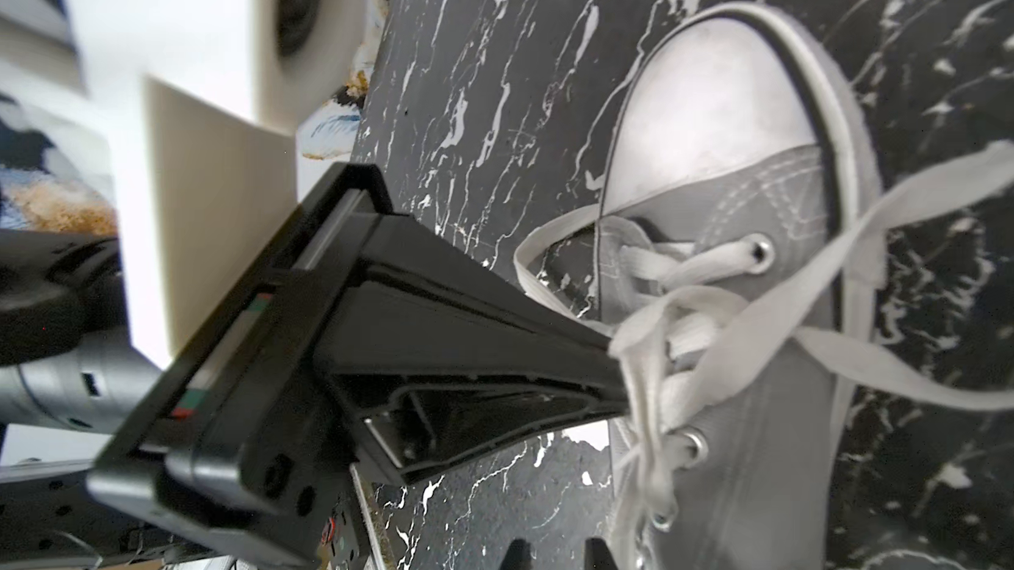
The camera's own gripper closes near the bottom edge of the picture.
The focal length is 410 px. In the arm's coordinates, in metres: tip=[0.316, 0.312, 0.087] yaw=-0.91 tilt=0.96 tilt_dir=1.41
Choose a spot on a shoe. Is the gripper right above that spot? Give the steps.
Shoe: at (744, 217)
Going straight down, the gripper lands at: (618, 547)
Gap right in the picture ≈ 0.031 m
Gap up in the picture ≈ 0.079 m
Picture right, in the arm's axes = (cos(yaw), sin(yaw)) = (cos(-0.91), sin(-0.91)) = (0.614, -0.790)
Picture up, in the arm's axes = (-sin(yaw), cos(yaw)) = (0.790, 0.614)
Move = gap right × picture right + gap up × picture up = 0.031 × (0.614, -0.790) + 0.079 × (0.790, 0.614) = (0.081, 0.024) m
New position = tip + move = (0.316, 0.312) + (0.081, 0.024) = (0.397, 0.336) m
Length of the move = √(0.081² + 0.024²) = 0.084 m
Lined up (within 0.02 m)? 0.084 ≥ 0.02, so no
